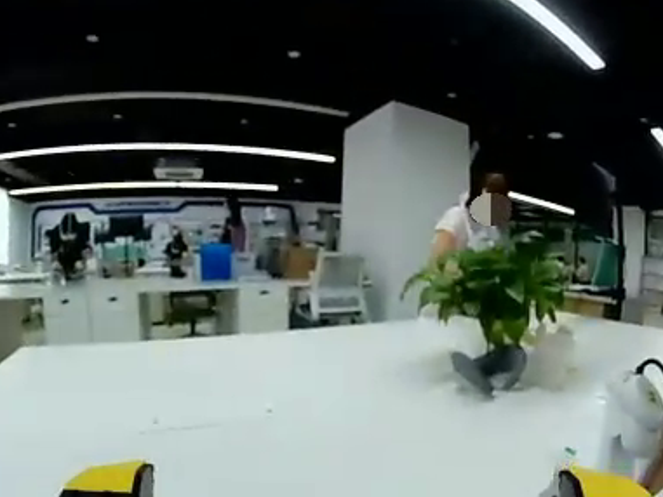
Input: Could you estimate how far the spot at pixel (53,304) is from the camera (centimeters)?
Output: 186.3 cm
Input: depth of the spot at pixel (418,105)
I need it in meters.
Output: 2.972 m
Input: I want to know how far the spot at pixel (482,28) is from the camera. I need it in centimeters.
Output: 179.9 cm
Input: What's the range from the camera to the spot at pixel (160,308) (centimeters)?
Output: 291.1 cm
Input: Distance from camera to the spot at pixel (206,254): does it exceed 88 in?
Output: yes
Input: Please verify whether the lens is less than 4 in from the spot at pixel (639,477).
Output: no
